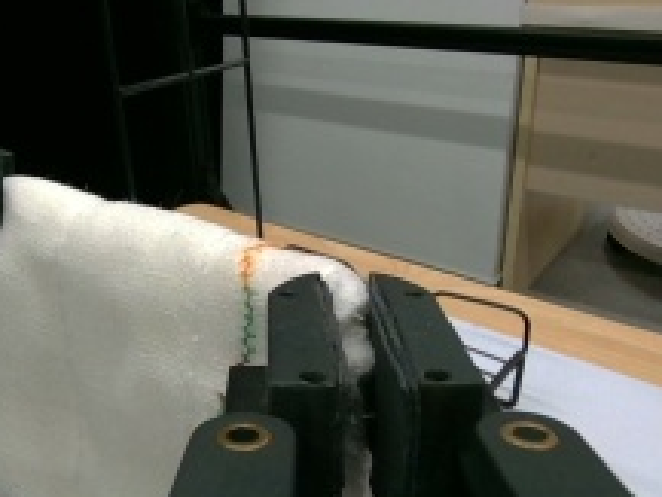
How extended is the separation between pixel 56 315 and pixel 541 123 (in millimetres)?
1467

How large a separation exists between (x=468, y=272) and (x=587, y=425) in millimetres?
1304

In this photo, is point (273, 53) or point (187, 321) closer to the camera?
point (187, 321)

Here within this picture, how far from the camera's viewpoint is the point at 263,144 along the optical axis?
192.4 centimetres

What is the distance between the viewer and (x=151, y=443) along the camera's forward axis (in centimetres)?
15.3

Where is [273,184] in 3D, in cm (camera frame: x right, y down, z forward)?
(-17.3, -18.6, 195.6)

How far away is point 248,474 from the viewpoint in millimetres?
62

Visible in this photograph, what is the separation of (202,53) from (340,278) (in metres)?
1.517

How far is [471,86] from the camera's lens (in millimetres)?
1506

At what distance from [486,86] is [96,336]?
4.710 feet

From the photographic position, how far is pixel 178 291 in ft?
0.450

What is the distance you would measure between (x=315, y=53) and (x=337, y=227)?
1.528ft

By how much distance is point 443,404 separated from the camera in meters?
0.076

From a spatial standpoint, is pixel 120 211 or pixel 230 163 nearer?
pixel 120 211

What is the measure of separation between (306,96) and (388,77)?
0.842ft

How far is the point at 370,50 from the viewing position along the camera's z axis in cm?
162.1

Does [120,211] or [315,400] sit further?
[120,211]

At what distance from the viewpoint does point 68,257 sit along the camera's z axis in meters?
0.160

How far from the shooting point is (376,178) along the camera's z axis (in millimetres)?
1735

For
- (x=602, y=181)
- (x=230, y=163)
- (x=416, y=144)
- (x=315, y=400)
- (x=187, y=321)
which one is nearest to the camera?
(x=315, y=400)

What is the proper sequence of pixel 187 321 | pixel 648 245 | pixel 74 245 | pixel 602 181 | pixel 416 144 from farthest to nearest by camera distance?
pixel 648 245 → pixel 416 144 → pixel 602 181 → pixel 74 245 → pixel 187 321

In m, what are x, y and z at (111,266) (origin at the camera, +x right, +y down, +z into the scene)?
(-0.052, 0.004, 0.153)

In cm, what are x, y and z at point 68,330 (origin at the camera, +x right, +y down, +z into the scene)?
(-6.6, 2.1, 16.2)
